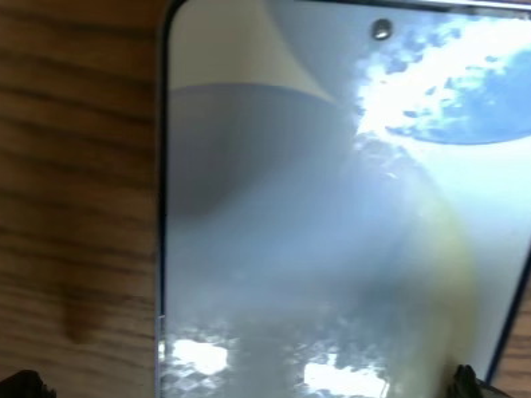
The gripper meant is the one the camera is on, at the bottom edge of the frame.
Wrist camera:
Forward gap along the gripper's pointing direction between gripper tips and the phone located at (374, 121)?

The phone located at (374, 121) is 0.9 cm ahead.

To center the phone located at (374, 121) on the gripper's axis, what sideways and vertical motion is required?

Move 2.3 cm right and 5.7 cm up.

